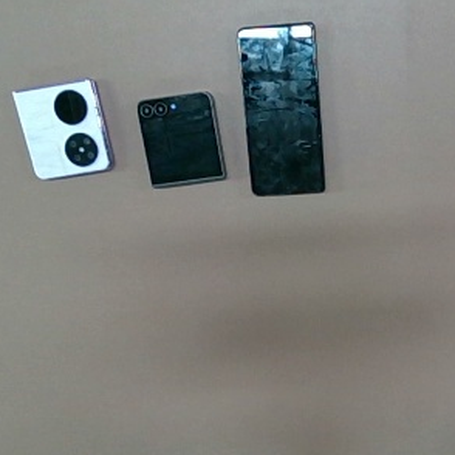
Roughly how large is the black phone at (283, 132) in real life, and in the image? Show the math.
Actual span ≈ 15.6 cm
Edges: (275, 26), (288, 194)
Span in the image = √((288 - 275)² + (194 - 26)²) = 169 px
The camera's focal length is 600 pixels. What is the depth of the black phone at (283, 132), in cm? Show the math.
Depth = focal length · actual span / span in the image = 600 · 15.6 / 169 = 55.4 cm
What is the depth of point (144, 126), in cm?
56.7
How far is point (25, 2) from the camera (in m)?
0.548
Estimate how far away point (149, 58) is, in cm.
56.2
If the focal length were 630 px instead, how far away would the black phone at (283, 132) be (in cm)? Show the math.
Depth = focal length · actual span / span in the image = 630 · 15.6 / 169 = 58.2 cm
